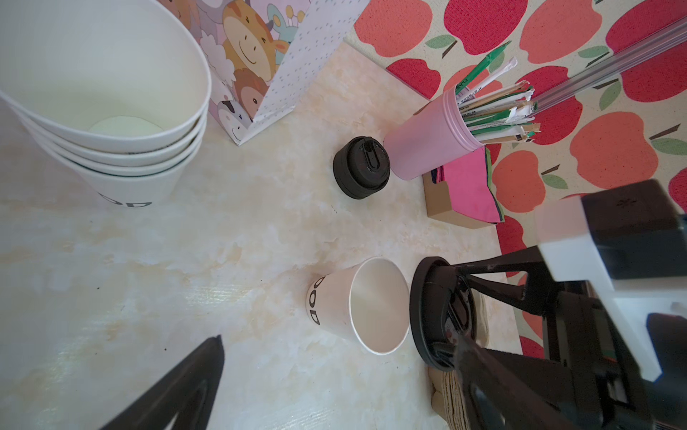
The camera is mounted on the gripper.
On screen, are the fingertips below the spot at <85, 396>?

no

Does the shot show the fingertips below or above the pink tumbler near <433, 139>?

below

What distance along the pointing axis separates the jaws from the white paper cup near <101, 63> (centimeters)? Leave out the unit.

11.7

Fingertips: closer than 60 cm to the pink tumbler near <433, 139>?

yes

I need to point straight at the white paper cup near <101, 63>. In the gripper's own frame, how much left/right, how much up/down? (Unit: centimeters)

15.4 left, then 9.7 up

